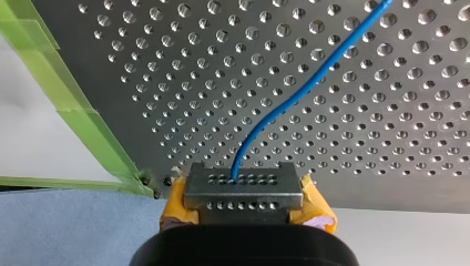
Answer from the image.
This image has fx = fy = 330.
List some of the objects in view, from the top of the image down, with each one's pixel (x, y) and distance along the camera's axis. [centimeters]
green tape: [20, 23], 24.3 cm
perforated metal plate: [179, 83], 26.3 cm
green tape: [30, 182], 46.8 cm
blue fabric: [50, 227], 52.3 cm

